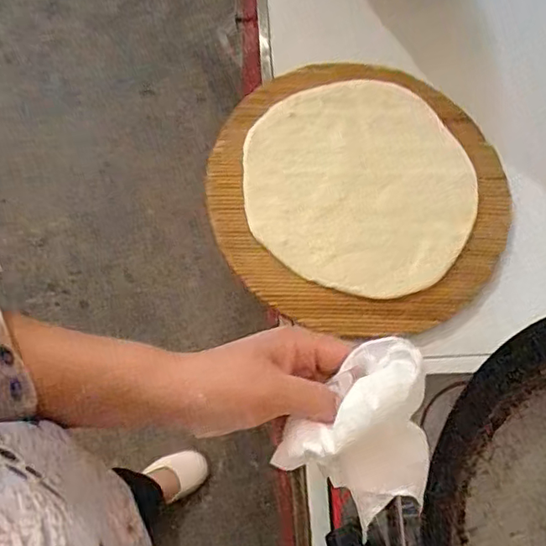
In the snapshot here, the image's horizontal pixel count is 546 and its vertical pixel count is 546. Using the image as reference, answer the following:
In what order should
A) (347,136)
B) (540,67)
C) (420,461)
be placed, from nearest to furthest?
(420,461), (347,136), (540,67)

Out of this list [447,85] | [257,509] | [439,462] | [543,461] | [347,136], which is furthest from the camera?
[257,509]

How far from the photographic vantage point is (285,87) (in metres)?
0.716

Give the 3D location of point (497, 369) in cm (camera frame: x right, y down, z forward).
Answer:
(17.4, 7.4, 42.8)

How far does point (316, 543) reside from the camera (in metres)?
0.566

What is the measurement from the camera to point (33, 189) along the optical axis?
2.005 ft

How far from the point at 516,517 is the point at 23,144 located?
562mm

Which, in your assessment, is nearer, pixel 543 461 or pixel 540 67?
pixel 543 461

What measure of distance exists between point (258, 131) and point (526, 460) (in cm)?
46.4

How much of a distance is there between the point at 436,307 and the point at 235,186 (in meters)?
0.275

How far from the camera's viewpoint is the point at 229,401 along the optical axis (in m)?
0.320

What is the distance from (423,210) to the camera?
0.665 m

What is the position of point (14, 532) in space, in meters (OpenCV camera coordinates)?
(-0.107, 0.108, 0.233)

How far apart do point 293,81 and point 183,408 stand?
20.41 inches

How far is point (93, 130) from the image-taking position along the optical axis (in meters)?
0.536

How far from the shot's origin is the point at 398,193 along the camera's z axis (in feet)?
2.205

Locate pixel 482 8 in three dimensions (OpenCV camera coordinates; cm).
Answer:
(32.5, -41.0, 84.8)

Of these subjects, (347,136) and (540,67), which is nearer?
(347,136)

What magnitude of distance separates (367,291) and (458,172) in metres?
0.196

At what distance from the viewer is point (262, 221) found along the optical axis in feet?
2.117

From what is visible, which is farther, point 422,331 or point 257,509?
point 257,509

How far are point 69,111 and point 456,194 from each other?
44.6 cm

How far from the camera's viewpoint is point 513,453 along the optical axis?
449 millimetres
